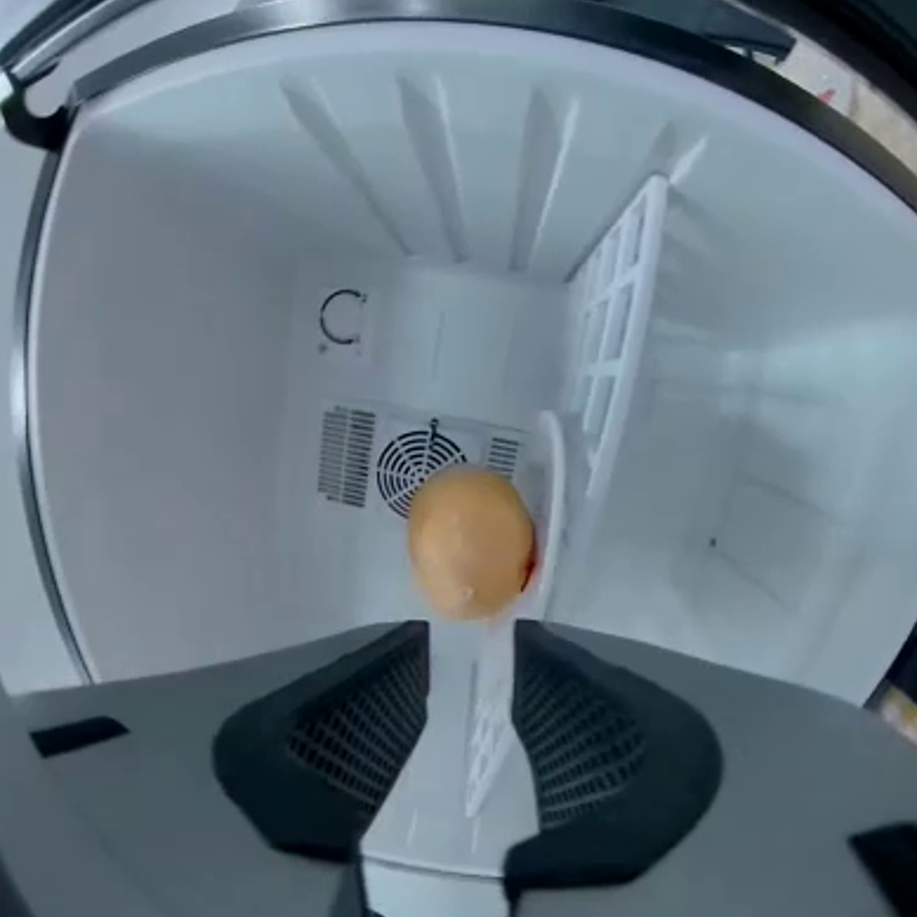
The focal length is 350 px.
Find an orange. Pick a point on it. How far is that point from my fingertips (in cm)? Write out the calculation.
Where the fingertips would meet: at (455, 614), depth: about 10.7 cm
Orange: at (470, 541), depth: about 14.9 cm
Ahead = object depth - fingertip depth = 14.9 - 10.7 = 4.2 cm
Right of the fingertips: about 0.4 cm
Down from the fingertips: about -1.3 cm
Straight-line distance = sqrt(ahead^2 + right^2 + down^2) = sqrt(4.2^2 + 0.4^2 + (-1.3)^2) = 4.4 cm
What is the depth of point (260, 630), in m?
0.299
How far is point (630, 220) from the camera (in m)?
0.128
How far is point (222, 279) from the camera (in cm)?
19.2
